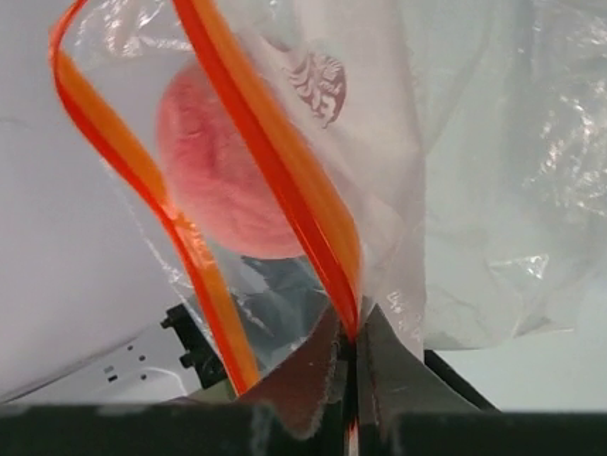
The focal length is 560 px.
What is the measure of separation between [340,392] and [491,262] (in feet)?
0.926

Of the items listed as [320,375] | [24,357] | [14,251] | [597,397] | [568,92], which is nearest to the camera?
[320,375]

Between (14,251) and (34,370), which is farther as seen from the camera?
(34,370)

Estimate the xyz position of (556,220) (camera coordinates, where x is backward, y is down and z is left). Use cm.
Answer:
(-29.4, -0.4, -14.0)

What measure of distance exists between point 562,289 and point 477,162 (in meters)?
0.090

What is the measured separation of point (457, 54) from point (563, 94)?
0.070m

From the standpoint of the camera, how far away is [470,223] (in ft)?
1.135

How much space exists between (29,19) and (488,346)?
22.79 inches

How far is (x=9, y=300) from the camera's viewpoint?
0.777 meters

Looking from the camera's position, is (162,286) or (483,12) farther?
(162,286)

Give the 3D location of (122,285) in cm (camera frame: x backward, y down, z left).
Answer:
(-86.0, 8.7, 27.0)

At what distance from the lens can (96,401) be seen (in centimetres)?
51.8

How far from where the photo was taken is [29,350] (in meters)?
0.830

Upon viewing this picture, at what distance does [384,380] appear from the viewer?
3.37 inches

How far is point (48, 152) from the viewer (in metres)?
0.707

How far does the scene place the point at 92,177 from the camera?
0.751 metres

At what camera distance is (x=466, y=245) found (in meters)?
0.351

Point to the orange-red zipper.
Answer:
(262,129)
